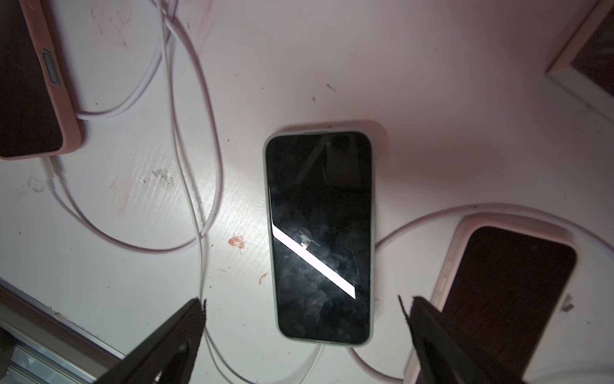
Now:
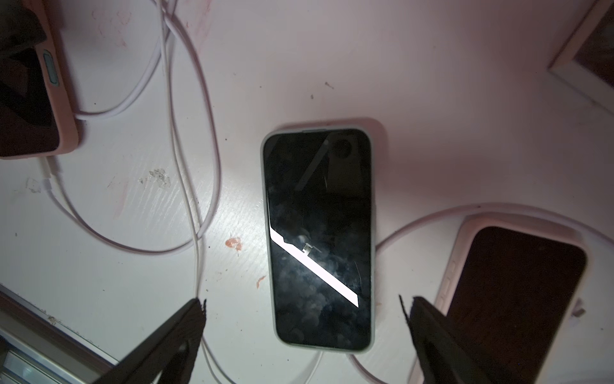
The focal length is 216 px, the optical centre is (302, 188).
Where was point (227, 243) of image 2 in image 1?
[230, 241]
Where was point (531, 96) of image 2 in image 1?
[529, 100]
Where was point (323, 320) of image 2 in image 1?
[324, 315]
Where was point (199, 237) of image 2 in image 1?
[202, 236]
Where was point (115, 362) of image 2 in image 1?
[122, 356]
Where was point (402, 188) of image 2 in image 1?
[401, 189]
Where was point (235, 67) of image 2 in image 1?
[237, 68]
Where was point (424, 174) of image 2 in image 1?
[423, 175]
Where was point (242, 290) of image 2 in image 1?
[245, 287]
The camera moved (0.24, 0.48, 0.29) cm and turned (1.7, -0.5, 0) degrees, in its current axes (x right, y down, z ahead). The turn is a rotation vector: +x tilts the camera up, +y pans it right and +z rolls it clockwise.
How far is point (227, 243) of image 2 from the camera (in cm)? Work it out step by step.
In image 1: (230, 241)
Lens distortion: small
Corrected for the turn = (230, 241) rotated by (-1.7, 0.5, 0) degrees = (232, 248)
Parallax in x = 232 − 227 = 5 px, too small to triangulate
Depth ≈ 16.7 cm
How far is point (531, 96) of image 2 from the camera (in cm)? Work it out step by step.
In image 1: (529, 100)
Lens distortion: small, but non-square pixels can throw off triangulation
Depth ≈ 13.1 cm
